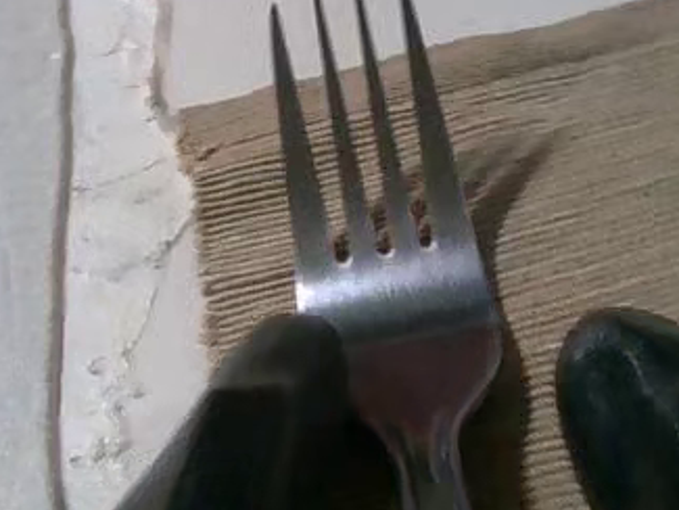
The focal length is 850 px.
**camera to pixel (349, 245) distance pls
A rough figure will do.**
Its depth is about 0.11 m.

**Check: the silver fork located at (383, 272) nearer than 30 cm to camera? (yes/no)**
Yes.

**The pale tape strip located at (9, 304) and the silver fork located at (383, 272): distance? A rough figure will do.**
I'd say 0.05 m.

